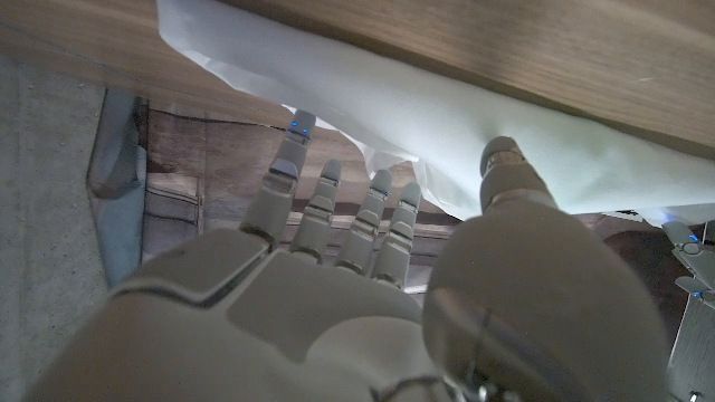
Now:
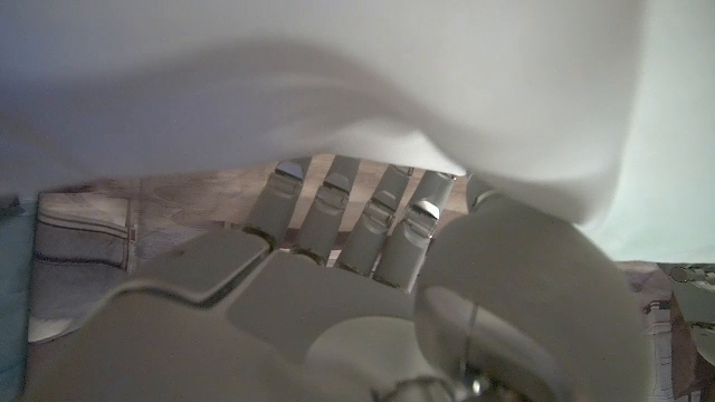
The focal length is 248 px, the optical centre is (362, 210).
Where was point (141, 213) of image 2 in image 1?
[206, 187]
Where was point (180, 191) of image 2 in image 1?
[233, 172]
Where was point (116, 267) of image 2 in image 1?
[190, 223]
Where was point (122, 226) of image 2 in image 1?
[193, 195]
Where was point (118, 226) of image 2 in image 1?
[191, 195]
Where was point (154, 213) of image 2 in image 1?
[215, 187]
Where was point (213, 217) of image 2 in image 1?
[255, 190]
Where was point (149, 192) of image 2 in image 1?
[211, 173]
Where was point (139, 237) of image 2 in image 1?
[205, 203]
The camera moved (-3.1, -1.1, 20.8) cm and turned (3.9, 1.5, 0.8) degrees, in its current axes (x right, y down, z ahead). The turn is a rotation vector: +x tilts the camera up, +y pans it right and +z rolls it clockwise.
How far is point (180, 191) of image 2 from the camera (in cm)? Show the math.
In image 1: (233, 172)
Lens distortion: small
Corrected for the turn = (233, 172) rotated by (-3.9, -1.5, -0.8) degrees = (225, 191)
Shift in x = 225 - 180 = 45 px
Pixels from centre = 225 - 362 = -137 px
Depth = (focal length * move right - pixels from centre * move ahead) / shift = (248 * (-3.1) - (-137) * 20.8) / 45 = (-768.8 - (-2849.6)) / 45 = 2080.8 / 45 = 46.2 cm
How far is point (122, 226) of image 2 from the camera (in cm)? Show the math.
In image 1: (193, 195)
Lens distortion: small
Corrected for the turn = (193, 195) rotated by (-3.9, -1.5, -0.8) degrees = (184, 214)
Shift in x = 184 - 122 = 62 px
Pixels from centre = 184 - 362 = -178 px
Depth = (focal length * move right - pixels from centre * move ahead) / shift = (248 * (-3.1) - (-178) * 20.8) / 62 = (-768.8 - (-3702.4)) / 62 = 2933.6 / 62 = 47.3 cm
